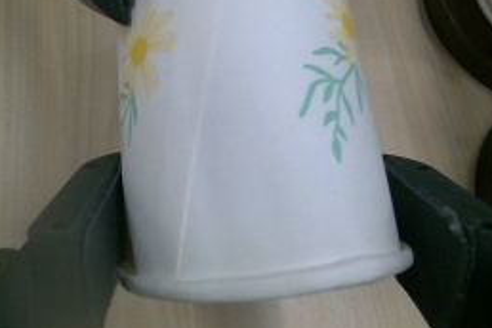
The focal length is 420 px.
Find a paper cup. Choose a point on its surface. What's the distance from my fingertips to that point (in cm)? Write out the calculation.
Where the fingertips would meet: at (247, 180), depth ~ 11.2 cm
Paper cup: at (258, 205), depth ~ 5.7 cm
Ahead = object depth - fingertip depth = 5.7 - 11.2 = -5.5 cm
Right of the fingertips ~ -0.3 cm
Down from the fingertips ~ 0.0 cm
Total distance = sqrt(ahead**2 + right**2 + down**2) = sqrt((-5.5)**2 + (-0.3)**2 + 0.0**2) = 5.5 cm
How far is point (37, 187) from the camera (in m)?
0.147
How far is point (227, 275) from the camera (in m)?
0.056
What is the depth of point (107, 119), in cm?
15.8
